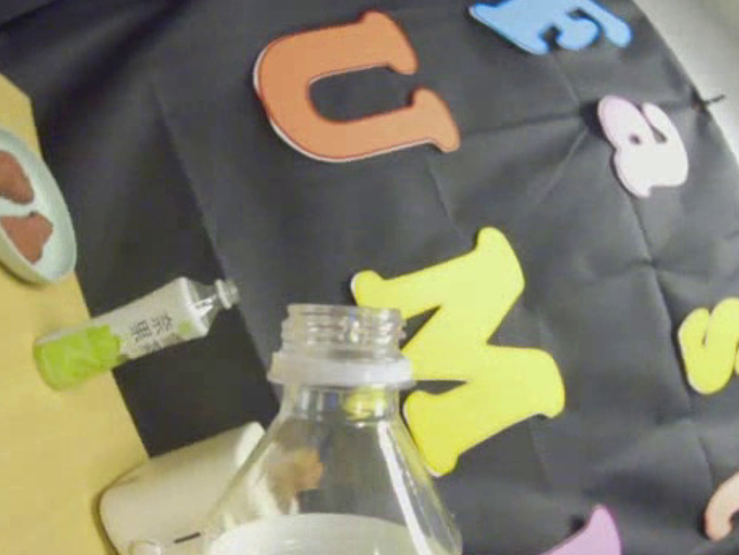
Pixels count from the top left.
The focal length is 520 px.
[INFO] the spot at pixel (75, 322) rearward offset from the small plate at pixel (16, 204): 10.1cm.
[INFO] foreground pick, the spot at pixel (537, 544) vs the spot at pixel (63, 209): The spot at pixel (63, 209).
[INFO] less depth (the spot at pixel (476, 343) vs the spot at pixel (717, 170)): The spot at pixel (476, 343).
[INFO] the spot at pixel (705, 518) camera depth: 84.5cm.
